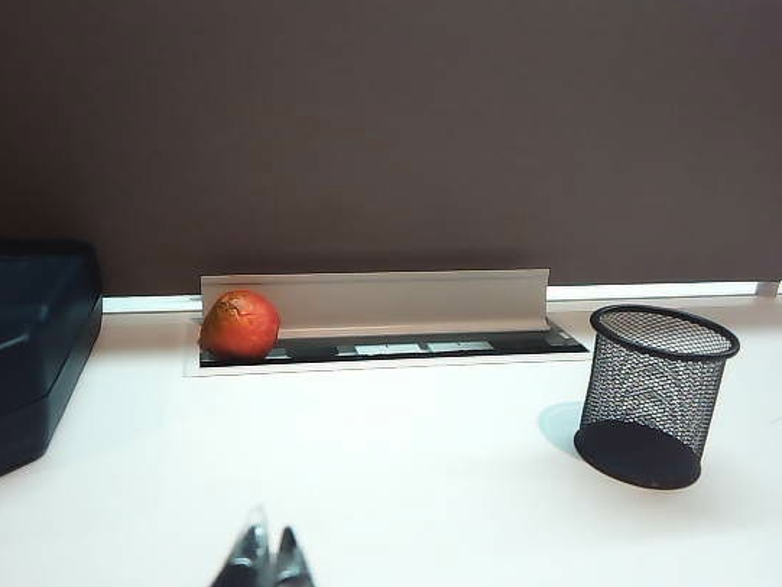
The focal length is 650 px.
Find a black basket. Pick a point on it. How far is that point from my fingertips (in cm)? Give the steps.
Where the fingertips would meet: pixel (267, 554), depth ≈ 9.5 cm
Black basket: pixel (658, 362), depth ≈ 41.0 cm
Forward = object depth - fingertip depth = 41.0 - 9.5 = 31.5 cm
Right of the fingertips ≈ 21.2 cm
Down from the fingertips ≈ 0.6 cm
Total distance = sqrt(forward^2 + right^2 + down^2) = sqrt(31.5^2 + 21.2^2 + 0.6^2) = 38.0 cm
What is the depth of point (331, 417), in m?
0.507
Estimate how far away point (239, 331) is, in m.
0.587
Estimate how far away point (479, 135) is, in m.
0.673
